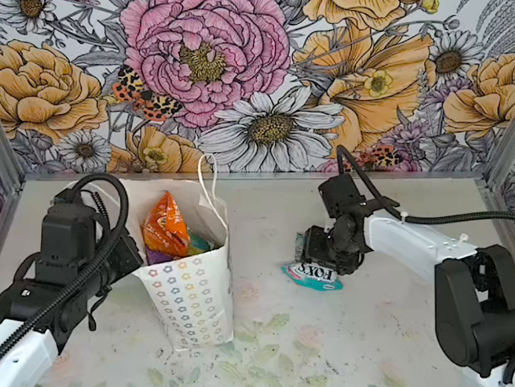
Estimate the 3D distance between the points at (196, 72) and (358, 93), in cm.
35.3
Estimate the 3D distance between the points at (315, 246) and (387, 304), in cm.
20.8
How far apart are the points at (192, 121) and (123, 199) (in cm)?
57.3
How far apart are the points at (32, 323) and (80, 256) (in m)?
0.12
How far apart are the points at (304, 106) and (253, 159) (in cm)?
19.4
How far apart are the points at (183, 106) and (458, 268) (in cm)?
71.8
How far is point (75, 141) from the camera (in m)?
1.21
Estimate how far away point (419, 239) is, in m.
0.67
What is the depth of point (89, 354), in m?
0.94
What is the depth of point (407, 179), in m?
1.27
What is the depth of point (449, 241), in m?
0.65
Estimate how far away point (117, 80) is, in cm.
106.9
